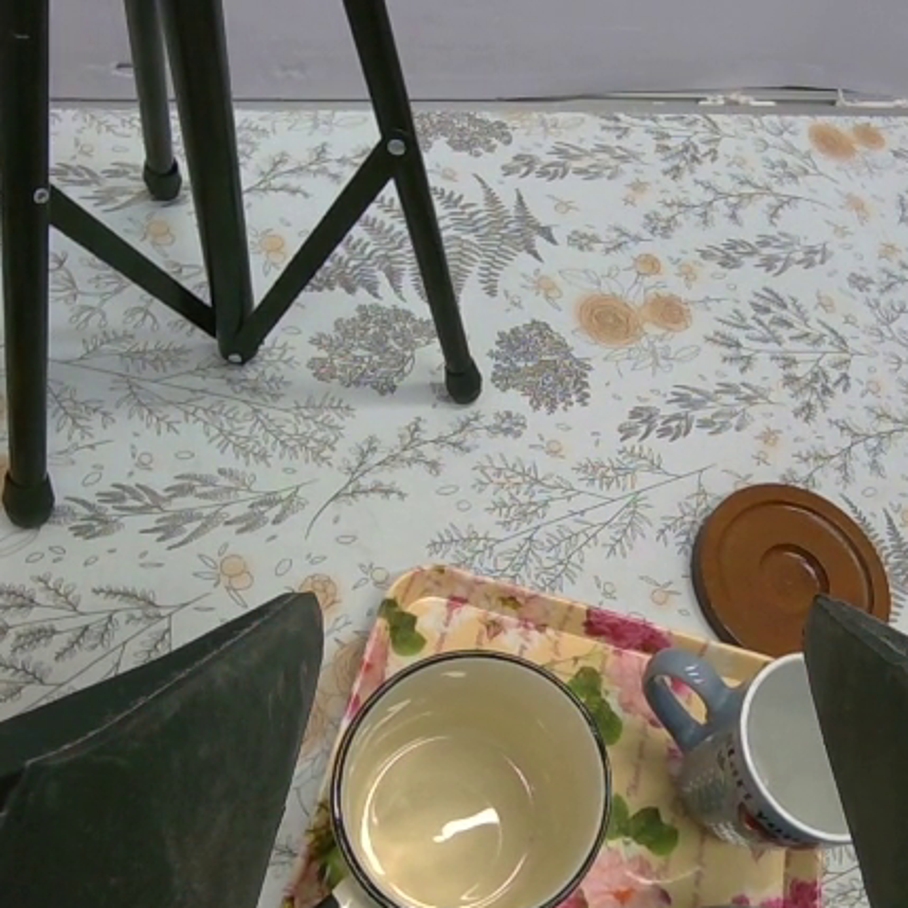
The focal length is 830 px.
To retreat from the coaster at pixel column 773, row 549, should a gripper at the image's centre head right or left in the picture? left
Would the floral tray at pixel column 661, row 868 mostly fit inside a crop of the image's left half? no
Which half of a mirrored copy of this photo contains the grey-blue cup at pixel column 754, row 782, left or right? left
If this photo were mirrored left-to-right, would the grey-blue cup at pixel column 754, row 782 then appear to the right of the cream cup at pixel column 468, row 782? no
